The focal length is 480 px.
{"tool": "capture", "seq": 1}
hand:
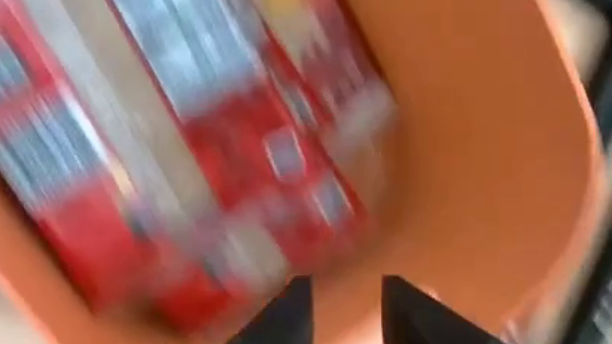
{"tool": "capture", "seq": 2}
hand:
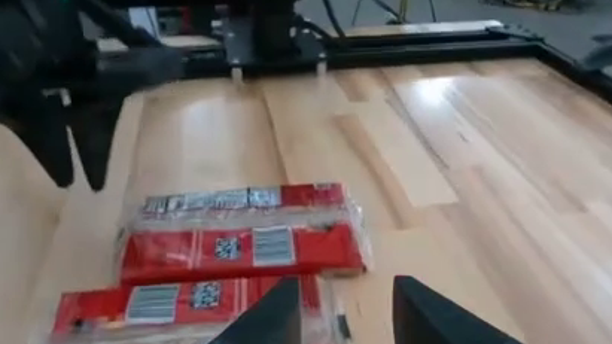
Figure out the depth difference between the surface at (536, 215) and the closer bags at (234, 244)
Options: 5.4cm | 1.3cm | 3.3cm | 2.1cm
5.4cm
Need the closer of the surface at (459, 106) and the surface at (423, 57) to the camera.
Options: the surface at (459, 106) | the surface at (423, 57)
the surface at (459, 106)
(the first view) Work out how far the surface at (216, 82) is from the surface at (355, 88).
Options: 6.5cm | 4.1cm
6.5cm
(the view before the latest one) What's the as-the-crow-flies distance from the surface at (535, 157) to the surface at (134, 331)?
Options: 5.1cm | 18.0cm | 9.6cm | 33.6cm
18.0cm
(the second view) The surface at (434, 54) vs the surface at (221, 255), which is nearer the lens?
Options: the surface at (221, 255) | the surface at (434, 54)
the surface at (221, 255)
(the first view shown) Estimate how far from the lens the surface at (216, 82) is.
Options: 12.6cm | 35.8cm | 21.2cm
21.2cm
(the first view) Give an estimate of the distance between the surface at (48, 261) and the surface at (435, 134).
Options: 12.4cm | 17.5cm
17.5cm
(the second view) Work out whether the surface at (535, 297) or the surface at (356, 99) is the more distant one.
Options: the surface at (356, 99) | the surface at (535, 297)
the surface at (356, 99)
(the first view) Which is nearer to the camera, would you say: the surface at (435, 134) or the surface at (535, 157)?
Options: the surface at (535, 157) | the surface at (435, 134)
the surface at (535, 157)
